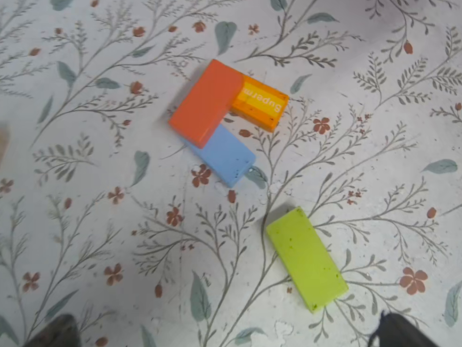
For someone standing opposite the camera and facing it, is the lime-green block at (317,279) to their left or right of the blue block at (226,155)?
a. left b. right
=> a
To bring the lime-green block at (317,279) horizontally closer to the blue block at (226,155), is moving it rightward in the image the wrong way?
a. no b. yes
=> b
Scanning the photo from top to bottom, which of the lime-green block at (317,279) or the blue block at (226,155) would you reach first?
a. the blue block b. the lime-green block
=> a
